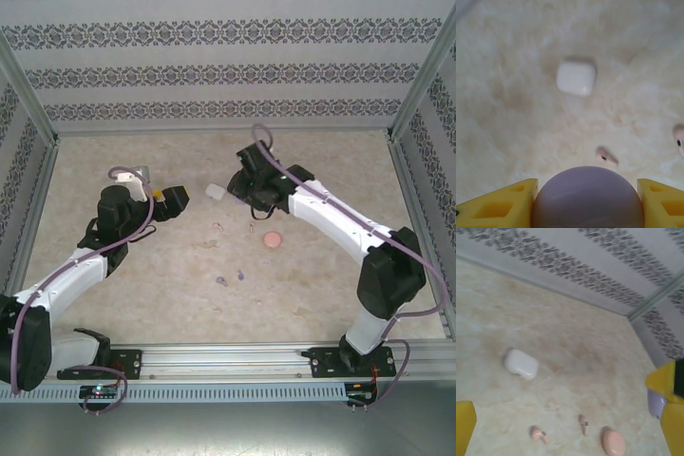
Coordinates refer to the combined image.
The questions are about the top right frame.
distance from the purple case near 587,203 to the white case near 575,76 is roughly 21.8 centimetres
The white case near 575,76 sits 27.2 centimetres from the camera.
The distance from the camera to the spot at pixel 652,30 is 23.4 centimetres.
